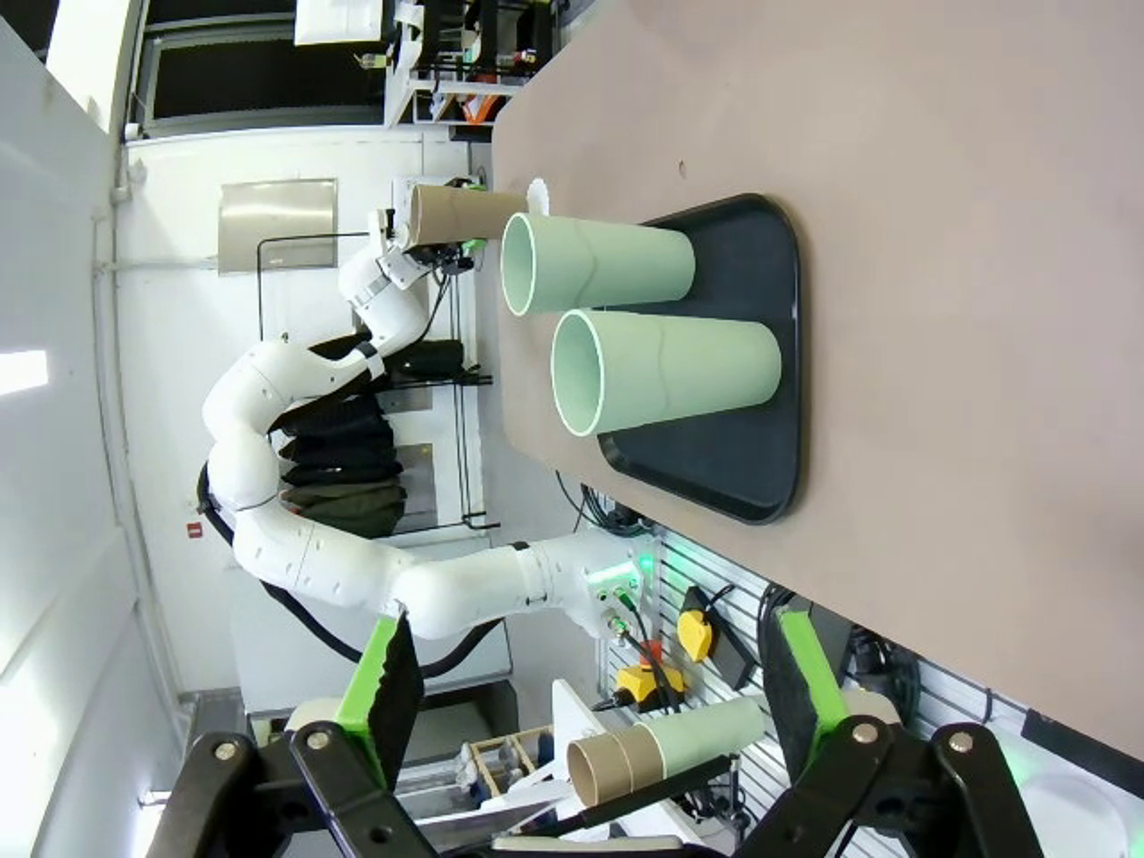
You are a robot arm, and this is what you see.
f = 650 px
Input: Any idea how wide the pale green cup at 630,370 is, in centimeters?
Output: 7.0 cm
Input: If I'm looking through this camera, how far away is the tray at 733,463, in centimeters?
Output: 54.8 cm
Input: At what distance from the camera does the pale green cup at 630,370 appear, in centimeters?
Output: 41.1 cm
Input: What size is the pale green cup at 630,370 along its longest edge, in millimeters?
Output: 173 mm
